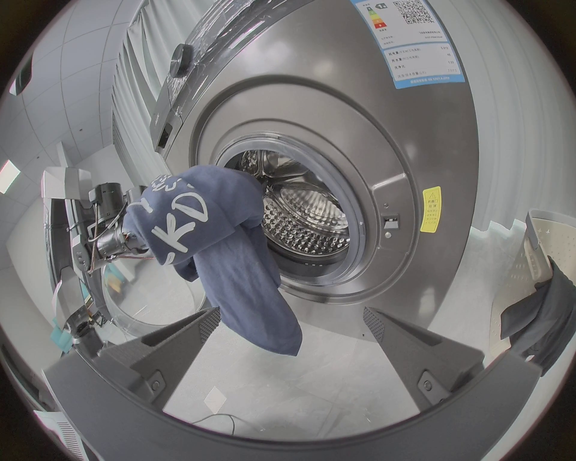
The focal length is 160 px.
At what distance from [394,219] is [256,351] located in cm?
67.1

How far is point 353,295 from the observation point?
0.300m

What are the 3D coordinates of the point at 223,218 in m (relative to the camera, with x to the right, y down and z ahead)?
(-0.067, -0.012, 0.153)

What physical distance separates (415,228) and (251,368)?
0.683 metres

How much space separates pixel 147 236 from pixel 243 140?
17.3 centimetres

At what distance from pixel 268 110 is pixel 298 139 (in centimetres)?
5.3

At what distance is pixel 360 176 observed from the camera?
0.526 feet

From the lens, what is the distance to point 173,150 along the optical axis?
0.294 metres

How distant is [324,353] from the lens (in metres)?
0.439

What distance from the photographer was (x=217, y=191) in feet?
0.521

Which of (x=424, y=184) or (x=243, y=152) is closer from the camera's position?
(x=424, y=184)

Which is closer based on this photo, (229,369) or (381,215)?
(381,215)

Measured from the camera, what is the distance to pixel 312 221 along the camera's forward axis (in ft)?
1.915

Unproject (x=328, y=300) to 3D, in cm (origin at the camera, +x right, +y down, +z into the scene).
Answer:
(9.8, 17.2, 35.5)

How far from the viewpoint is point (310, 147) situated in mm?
166

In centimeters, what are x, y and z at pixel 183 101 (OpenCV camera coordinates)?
(-18.0, -21.9, 18.6)

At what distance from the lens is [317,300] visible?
1.237ft

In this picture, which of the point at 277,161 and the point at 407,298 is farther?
the point at 277,161

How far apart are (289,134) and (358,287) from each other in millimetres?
285

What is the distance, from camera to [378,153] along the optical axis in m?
0.133

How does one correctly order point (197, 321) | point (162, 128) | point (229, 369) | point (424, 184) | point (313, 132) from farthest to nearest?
1. point (229, 369)
2. point (162, 128)
3. point (313, 132)
4. point (424, 184)
5. point (197, 321)

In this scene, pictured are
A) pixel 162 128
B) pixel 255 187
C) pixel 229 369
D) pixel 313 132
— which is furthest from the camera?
pixel 229 369

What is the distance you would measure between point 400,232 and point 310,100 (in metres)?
0.184
